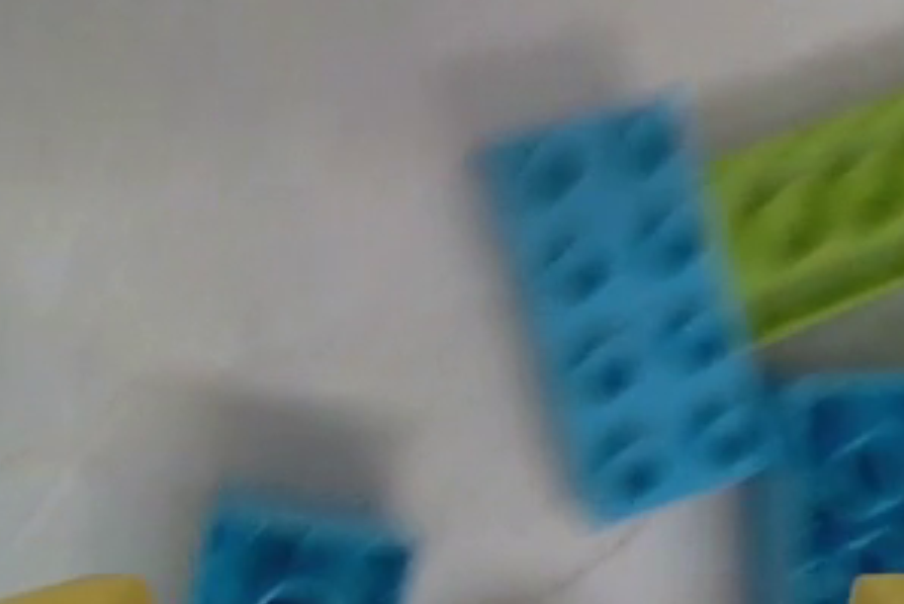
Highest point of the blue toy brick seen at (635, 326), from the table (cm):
2.0
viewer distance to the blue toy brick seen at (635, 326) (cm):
18.9
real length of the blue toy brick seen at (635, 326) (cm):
6.2
